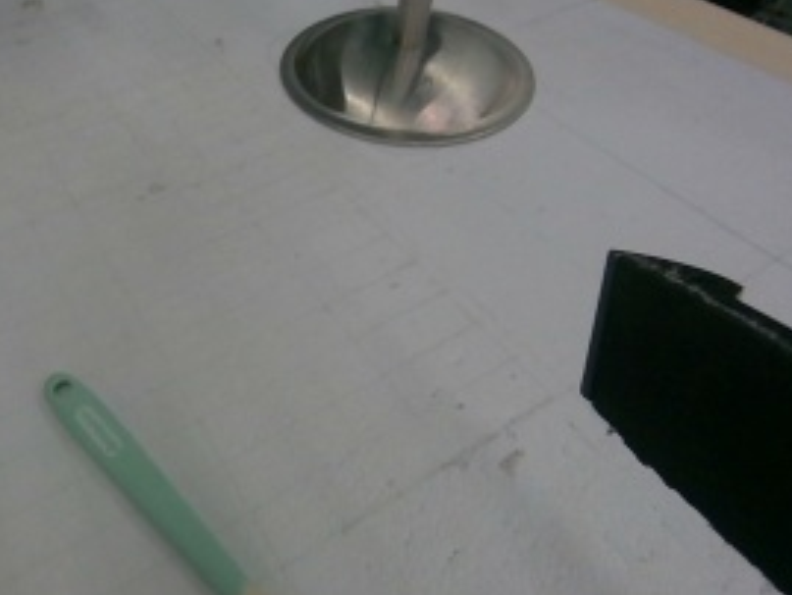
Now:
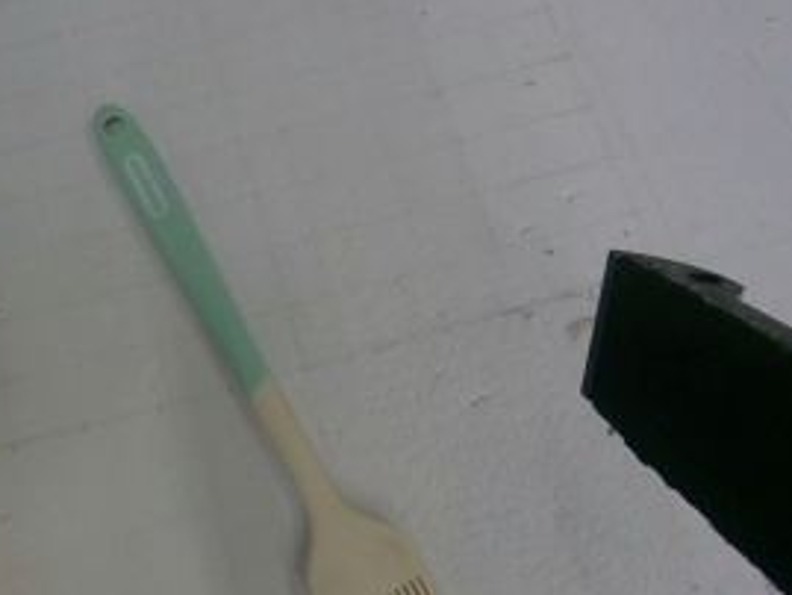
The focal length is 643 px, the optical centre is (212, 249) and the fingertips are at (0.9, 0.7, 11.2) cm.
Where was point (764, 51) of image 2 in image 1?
[547, 229]
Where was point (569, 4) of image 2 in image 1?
[401, 228]
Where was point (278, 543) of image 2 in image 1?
out of view
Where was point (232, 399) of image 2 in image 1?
out of view
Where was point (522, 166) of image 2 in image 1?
[411, 345]
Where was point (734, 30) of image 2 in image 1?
[521, 221]
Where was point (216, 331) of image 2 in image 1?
[189, 550]
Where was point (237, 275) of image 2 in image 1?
[197, 495]
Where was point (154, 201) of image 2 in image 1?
[108, 443]
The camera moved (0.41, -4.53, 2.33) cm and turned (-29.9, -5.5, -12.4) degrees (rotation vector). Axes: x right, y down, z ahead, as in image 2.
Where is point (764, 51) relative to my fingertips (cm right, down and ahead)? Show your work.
In image 1: (547, 229)
Lens distortion: small
Corrected for the turn = (547, 229) rotated by (29.9, 5.5, 12.4) degrees = (723, -54)
Parallax in y = -54 − 51 = -105 px
Pixels from centre = -54 − 249 = -303 px
Depth = (focal length × move down − pixels from centre × move ahead) ÷ parallax = (643 × (-4.53) − (-303) × 2.33) ÷ (-105) = (-2912.79 − (-705.99)) ÷ (-105) = -2206.8 ÷ (-105) = 21.0 cm
Right of the camera ≈ 18.2 cm
Down from the camera ≈ -6.5 cm
From the fingertips = (right, down, depth) − fingertips = (18.2, -6.5, 21.0) − (0.9, 0.7, 11.2) = (17.3, -7.2, 9.8) cm
Is that point where the fingertips would close? no
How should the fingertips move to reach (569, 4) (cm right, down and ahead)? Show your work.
In image 1: (401, 228)
Lens distortion: small
Corrected for the turn = (401, 228) rotated by (29.9, 5.5, 12.4) degrees = (549, -92)
Parallax in y = -92 − 4 = -96 px
Pixels from centre = -92 − 249 = -341 px
Depth = (focal length × move down − pixels from centre × move ahead) ÷ parallax = (643 × (-4.53) − (-341) × 2.33) ÷ (-96) = (-2912.79 − (-794.53)) ÷ (-96) = -2118.26 ÷ (-96) = 22.1 cm
Right of the camera ≈ 12.4 cm
Down from the camera ≈ -8.5 cm
From the fingertips = (right, down, depth) − fingertips = (12.4, -8.5, 22.1) − (0.9, 0.7, 11.2) = (11.5, -9.2, 10.9) cm
Is that point where the fingertips would close? no
